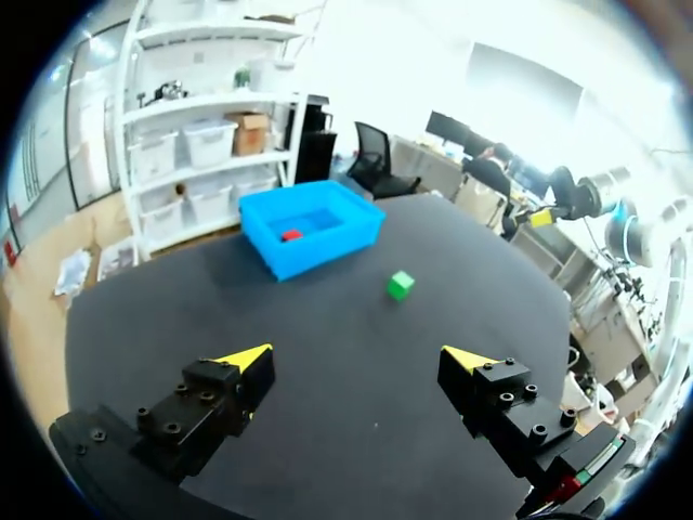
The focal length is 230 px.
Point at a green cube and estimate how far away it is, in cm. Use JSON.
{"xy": [401, 284], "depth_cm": 35.8}
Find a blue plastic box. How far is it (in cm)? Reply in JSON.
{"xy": [330, 235], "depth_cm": 35.4}
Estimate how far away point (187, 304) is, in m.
0.252
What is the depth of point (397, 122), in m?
2.454
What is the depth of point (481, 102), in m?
2.338
